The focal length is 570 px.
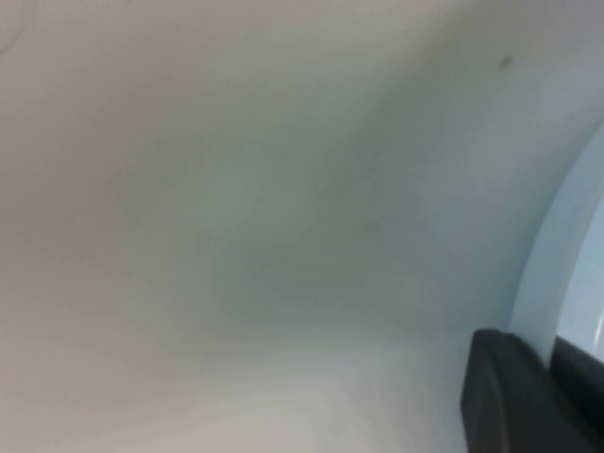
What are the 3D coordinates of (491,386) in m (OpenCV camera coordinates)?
(0.032, 0.027, 0.100)

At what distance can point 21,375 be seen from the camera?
138mm

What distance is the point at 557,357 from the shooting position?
0.10 m

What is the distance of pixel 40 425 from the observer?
13.8 centimetres

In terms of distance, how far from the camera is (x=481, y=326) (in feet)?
0.53

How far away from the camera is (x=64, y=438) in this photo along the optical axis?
0.457ft

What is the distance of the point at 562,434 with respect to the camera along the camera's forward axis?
0.08 meters

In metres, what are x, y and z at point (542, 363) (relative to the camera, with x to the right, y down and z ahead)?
(0.041, 0.023, 0.101)

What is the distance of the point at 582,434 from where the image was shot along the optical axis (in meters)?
0.08

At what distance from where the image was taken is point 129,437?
14.2cm

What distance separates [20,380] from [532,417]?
0.376 ft

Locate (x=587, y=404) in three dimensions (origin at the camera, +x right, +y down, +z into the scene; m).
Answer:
(0.045, 0.028, 0.093)

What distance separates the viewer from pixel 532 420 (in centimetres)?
8.1

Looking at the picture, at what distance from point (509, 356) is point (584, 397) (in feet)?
0.04

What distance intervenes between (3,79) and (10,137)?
0.56 inches
